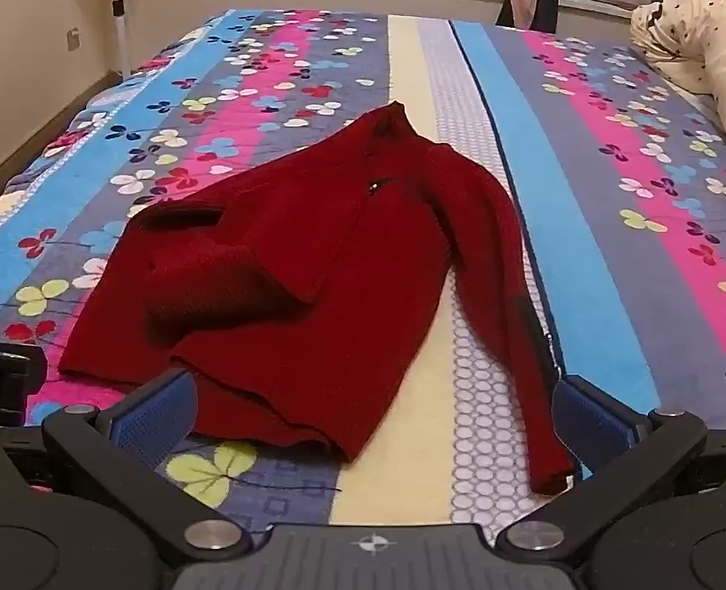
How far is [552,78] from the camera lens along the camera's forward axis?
1.278 metres

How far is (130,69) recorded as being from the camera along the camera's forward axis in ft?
7.215

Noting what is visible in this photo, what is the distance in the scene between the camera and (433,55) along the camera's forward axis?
1.316 m

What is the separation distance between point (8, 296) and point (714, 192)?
116.0 cm

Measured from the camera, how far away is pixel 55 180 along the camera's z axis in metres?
0.769

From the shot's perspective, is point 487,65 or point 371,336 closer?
point 371,336

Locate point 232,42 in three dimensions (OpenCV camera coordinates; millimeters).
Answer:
(-359, -680, 1346)

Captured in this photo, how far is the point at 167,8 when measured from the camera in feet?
6.717

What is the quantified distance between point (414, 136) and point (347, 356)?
1.521 feet

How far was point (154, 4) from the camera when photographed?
6.631 feet

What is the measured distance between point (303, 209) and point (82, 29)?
6.692 feet

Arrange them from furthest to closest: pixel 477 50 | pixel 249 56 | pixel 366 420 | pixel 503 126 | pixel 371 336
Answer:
pixel 477 50
pixel 249 56
pixel 503 126
pixel 371 336
pixel 366 420

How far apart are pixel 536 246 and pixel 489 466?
1.155 feet

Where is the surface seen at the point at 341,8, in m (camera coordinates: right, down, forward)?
(-0.095, -1.204, 2.088)

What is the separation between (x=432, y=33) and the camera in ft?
4.882

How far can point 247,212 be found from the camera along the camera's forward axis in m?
0.648

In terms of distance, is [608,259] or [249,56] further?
[249,56]

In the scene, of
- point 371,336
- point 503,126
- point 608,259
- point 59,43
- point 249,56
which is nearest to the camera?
point 371,336

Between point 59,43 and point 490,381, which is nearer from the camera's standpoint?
point 490,381

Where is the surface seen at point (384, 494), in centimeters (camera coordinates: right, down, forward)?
(1.7, 16.4, 43.0)

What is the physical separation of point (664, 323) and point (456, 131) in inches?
21.27

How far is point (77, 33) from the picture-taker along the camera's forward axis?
76.32 inches

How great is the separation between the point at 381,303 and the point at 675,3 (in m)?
1.476
